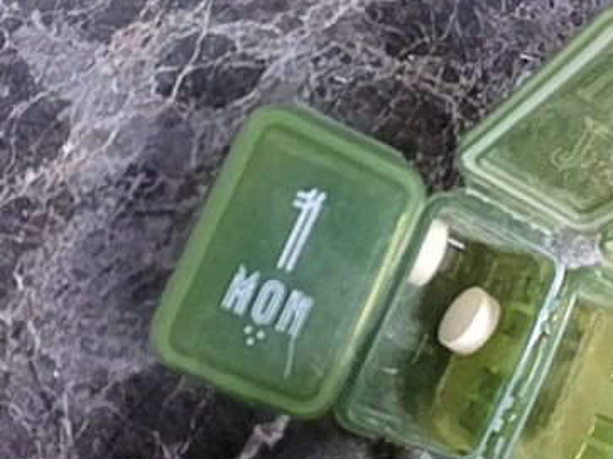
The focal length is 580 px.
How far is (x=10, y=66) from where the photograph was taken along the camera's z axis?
0.312 ft

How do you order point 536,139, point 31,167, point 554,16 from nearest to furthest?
1. point 536,139
2. point 31,167
3. point 554,16

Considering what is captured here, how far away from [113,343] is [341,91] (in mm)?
62

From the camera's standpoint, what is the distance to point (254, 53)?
0.341 ft

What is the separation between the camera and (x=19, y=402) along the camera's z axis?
94 millimetres

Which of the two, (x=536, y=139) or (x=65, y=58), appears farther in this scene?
(x=65, y=58)

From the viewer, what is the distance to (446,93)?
0.364 ft

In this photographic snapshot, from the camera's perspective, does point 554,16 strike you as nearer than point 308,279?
No

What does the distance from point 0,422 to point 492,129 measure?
0.320 feet

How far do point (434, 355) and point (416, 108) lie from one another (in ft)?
0.16

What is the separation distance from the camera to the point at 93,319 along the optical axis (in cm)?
9.7

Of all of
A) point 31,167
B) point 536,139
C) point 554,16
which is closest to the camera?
point 536,139

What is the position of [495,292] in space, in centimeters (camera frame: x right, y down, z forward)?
(2.9, 1.0, 8.7)

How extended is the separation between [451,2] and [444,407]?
0.08 m

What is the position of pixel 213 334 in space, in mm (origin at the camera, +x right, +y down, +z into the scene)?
(-13, 14, 77)

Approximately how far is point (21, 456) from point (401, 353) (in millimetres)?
72

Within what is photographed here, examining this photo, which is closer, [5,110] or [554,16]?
[5,110]

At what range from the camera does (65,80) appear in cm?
9.7

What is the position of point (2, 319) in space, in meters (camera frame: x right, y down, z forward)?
(-0.055, 0.017, 0.094)

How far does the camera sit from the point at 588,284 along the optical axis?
0.294 feet

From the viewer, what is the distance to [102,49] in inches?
3.88

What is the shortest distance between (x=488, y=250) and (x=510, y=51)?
0.05 metres

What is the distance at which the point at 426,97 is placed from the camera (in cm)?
11.0
